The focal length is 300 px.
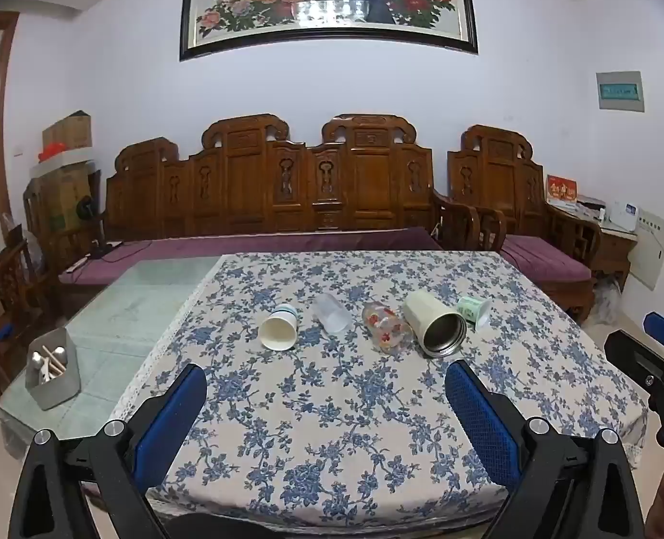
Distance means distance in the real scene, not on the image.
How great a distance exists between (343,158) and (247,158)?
53.7 centimetres

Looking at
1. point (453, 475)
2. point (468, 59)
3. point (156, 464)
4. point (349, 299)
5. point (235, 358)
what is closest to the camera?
point (156, 464)

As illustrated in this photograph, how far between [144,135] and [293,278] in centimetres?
161.5

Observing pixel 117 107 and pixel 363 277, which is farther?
pixel 117 107

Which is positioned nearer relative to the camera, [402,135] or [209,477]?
[209,477]

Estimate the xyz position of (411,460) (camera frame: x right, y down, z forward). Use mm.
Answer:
(105, 245, 314)

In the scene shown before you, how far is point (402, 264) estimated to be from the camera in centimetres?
88.5

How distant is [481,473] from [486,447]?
0.320m

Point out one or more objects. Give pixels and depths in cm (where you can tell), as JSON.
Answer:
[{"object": "bare glass tabletop", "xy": [134, 306]}, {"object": "cream steel-lined tumbler", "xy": [435, 323], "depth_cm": 50.6}, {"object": "blue-flowered tablecloth", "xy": [327, 426], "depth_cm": 37.3}, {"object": "clear plastic cup", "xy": [332, 313]}, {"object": "small green cup", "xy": [474, 312], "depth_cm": 56.4}, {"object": "carved wooden sofa", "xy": [279, 186], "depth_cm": 158.0}]

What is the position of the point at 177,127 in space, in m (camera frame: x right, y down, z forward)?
(-0.958, -0.902, 1.509)

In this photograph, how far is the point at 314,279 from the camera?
801 millimetres

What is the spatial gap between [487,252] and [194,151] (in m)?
1.669

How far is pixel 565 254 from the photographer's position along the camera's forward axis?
1.298m

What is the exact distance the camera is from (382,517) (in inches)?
10.17

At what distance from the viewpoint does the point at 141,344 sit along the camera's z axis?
0.530 metres

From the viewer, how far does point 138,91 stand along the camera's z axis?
4.562 ft

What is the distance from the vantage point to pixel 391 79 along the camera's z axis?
141.3 cm

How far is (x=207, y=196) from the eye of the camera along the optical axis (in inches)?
62.90
